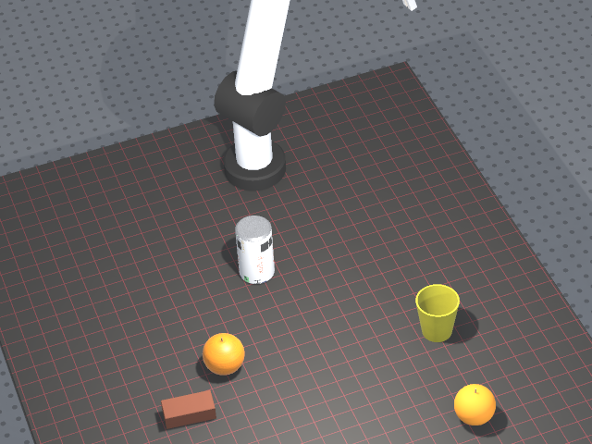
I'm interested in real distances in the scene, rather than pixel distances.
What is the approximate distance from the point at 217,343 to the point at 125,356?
18.9cm

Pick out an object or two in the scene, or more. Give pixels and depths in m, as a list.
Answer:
- block (188,409): 3.070 m
- cup (437,312): 3.214 m

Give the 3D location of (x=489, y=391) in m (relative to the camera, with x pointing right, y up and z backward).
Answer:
(0.330, -0.289, -3.036)

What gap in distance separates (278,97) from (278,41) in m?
0.117

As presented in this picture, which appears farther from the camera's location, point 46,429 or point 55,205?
point 55,205

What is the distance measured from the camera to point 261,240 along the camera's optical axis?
10.589ft

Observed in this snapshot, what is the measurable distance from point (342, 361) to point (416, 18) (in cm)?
200.4

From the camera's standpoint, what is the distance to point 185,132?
361.2 cm

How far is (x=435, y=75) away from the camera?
15.783ft

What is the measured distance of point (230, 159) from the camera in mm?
3499

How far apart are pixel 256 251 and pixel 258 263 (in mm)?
32

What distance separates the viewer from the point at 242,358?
10.289ft

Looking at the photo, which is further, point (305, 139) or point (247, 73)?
point (305, 139)

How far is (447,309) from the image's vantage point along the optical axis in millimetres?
3200

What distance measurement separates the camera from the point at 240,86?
3354 millimetres

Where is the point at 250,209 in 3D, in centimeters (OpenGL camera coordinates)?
(-8.9, 2.4, -344.9)

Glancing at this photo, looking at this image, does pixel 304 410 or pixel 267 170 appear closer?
pixel 304 410

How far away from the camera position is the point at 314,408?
309.7 centimetres
